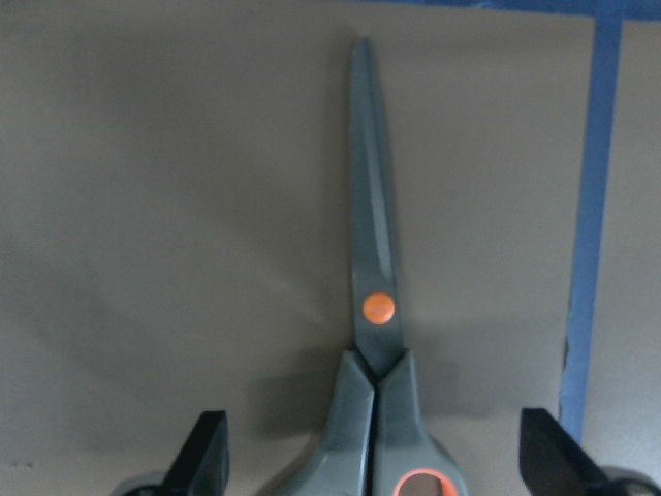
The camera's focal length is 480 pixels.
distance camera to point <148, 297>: 14.6 centimeters.
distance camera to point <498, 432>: 17.2 centimeters.
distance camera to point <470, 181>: 15.7 centimeters.
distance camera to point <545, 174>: 16.0 centimeters.
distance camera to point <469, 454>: 17.1 centimeters.
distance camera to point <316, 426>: 16.1 centimeters.
